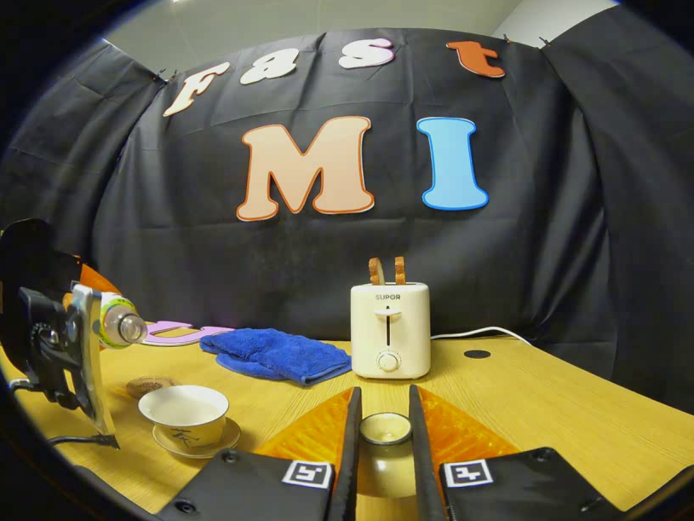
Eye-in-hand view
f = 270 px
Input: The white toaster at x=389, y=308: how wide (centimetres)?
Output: about 13.1 cm
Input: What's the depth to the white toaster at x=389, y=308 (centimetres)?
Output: about 42.2 cm
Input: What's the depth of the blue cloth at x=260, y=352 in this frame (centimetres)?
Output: about 48.3 cm
